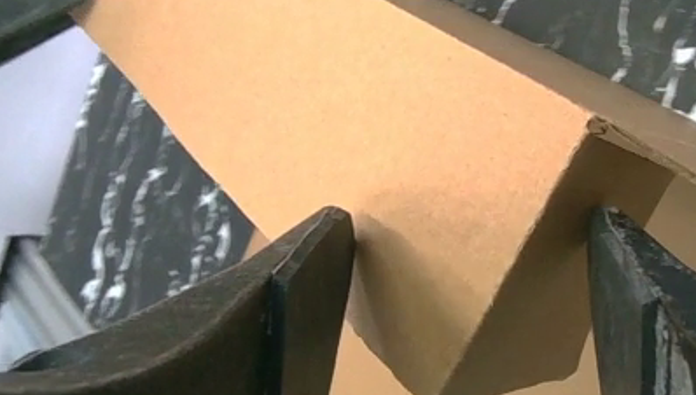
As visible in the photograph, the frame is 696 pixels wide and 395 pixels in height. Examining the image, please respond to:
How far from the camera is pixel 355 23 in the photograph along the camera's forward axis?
0.539 feet

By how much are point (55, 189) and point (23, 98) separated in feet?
0.316

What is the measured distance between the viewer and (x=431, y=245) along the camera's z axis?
0.136 metres

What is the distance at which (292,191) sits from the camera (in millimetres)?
171

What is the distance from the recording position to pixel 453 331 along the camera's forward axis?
130mm

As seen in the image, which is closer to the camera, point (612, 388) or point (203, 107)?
point (612, 388)

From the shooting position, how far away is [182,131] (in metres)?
0.214

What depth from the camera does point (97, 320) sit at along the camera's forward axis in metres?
0.669

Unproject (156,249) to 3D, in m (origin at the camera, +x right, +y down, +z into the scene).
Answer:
(-0.139, 0.037, 0.613)

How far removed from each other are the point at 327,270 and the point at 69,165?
0.673m

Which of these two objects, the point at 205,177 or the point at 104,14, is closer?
the point at 104,14

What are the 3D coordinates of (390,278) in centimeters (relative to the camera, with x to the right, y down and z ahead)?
(0.8, 1.5, 14.2)

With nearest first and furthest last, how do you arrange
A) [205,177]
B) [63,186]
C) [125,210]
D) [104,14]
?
[104,14]
[205,177]
[125,210]
[63,186]

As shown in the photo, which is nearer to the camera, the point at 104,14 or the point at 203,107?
the point at 203,107

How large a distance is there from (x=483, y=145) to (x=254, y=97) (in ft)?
0.249

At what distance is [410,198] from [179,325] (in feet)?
0.199

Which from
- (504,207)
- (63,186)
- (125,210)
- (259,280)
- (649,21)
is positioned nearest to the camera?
(259,280)

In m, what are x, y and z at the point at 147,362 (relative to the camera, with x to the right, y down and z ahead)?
(-0.018, 0.015, 0.078)

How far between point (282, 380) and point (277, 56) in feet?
0.336

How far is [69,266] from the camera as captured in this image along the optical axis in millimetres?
726

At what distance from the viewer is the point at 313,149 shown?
0.168 m

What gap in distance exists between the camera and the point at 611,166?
0.125 m

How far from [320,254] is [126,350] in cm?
4.6
